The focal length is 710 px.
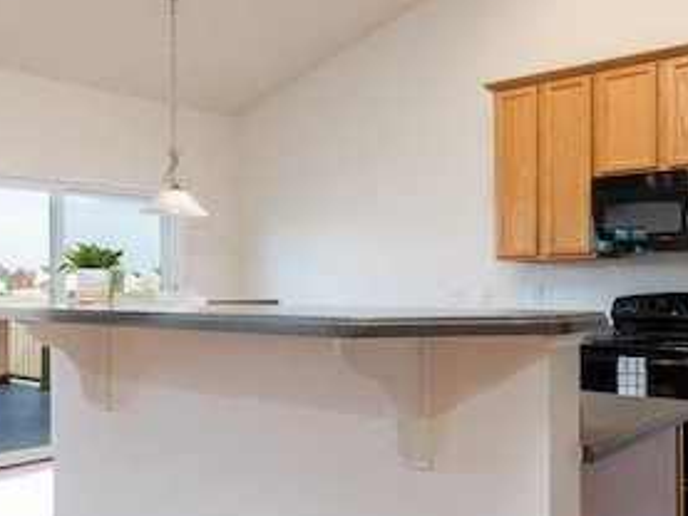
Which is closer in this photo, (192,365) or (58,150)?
(192,365)

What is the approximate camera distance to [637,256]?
3826 mm

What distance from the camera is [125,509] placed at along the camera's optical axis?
226 cm

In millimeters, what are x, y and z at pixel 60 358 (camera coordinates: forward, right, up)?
(2534, -892, -335)

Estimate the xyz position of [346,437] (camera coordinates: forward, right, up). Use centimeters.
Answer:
(159, 2, -40)

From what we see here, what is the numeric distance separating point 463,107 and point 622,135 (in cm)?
143

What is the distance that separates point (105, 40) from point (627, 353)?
392 centimetres

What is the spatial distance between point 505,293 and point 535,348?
3.52 metres

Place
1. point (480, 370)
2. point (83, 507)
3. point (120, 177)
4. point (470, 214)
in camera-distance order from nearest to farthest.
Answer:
point (480, 370)
point (83, 507)
point (470, 214)
point (120, 177)

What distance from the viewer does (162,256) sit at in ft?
20.9

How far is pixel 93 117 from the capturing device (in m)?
5.80

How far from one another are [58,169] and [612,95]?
3906mm

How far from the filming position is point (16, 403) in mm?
5938

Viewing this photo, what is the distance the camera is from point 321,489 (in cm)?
165

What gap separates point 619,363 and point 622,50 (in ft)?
6.35

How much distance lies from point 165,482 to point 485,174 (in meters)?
3.27

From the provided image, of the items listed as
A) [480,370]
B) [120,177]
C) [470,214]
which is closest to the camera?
[480,370]

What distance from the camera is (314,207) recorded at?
6010mm

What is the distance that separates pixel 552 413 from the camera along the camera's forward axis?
1.23 m

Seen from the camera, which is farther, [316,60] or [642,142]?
[316,60]

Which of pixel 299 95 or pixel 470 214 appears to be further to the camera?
pixel 299 95

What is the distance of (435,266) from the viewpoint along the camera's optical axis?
5.07m

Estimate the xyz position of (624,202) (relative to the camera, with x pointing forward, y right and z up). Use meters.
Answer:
(3.71, 1.54, 0.31)
